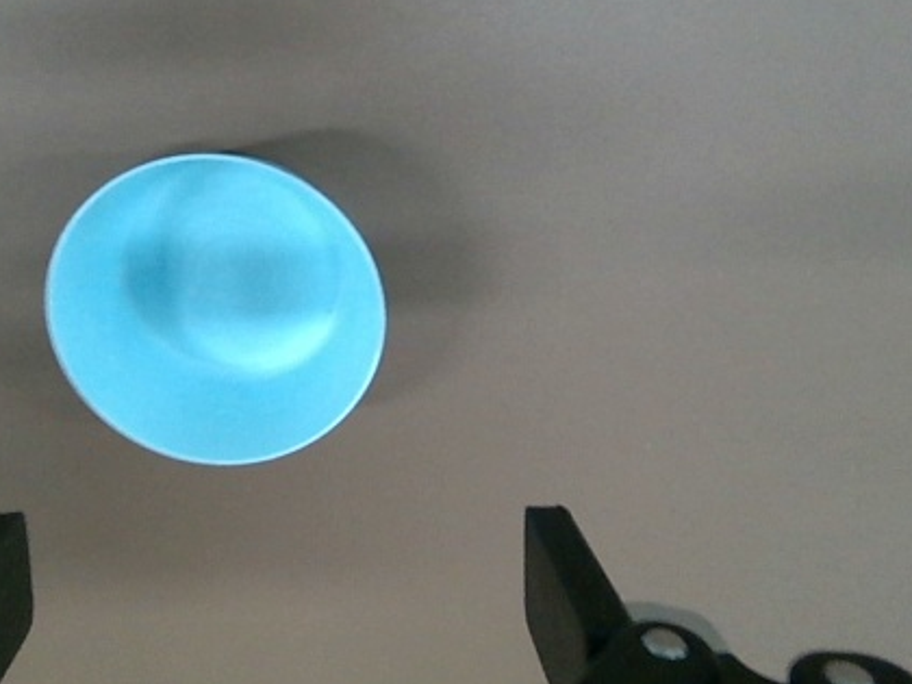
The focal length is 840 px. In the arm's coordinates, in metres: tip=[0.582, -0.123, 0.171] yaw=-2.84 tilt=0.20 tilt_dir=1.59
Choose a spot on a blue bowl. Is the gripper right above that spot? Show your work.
Blue bowl: at (213, 302)
Where the gripper would land: (324, 242)
Gap right in the picture: about -0.045 m
Gap up in the picture: about -0.028 m
Picture right, in the arm's axes = (cos(yaw), sin(yaw)) = (cos(-2.84), sin(-2.84)) = (-0.955, -0.297)
Picture up, in the arm's axes = (-sin(yaw), cos(yaw)) = (0.297, -0.955)
Move = gap right * picture right + gap up * picture up = -0.045 * (-0.955, -0.297) + (-0.028) * (0.297, -0.955) = (0.035, 0.040) m
Goal = tip + move = (0.582, -0.123) + (0.035, 0.040) = (0.617, -0.083) m
Length of the move = sqrt(0.035^2 + 0.040^2) = 0.053 m
Lined up (within 0.02 m)? 0.053 >= 0.02, so no
